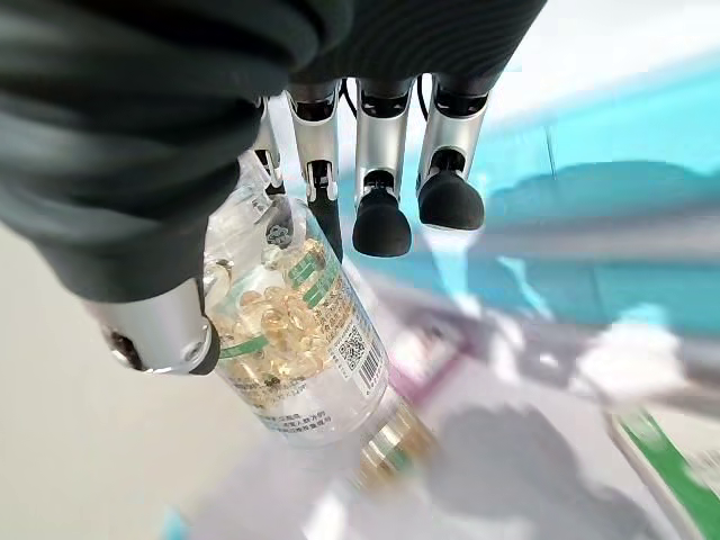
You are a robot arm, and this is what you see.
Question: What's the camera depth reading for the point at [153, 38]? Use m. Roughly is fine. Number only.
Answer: 0.03

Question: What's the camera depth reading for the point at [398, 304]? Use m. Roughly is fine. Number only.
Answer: 0.46

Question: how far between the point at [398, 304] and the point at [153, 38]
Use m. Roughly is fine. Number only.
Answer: 0.44

